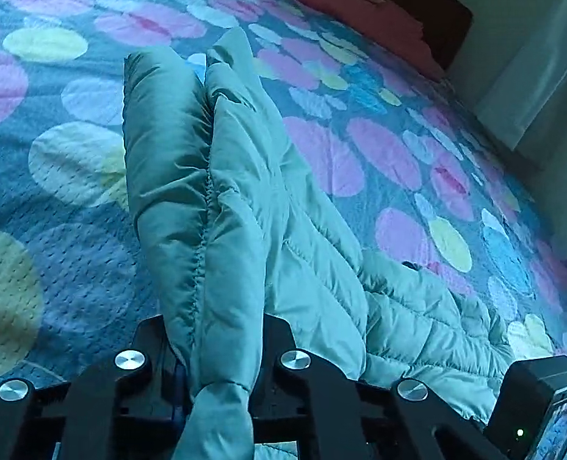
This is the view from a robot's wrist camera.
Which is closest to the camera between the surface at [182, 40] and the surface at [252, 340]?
surface at [252, 340]

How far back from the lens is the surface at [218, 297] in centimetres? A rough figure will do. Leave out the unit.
9

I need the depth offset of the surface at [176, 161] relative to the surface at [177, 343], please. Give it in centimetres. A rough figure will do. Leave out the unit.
3

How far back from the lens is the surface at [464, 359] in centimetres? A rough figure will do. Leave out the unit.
31

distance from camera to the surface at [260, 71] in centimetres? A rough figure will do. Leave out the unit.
54

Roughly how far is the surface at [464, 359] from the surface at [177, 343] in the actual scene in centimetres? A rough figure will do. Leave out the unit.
32

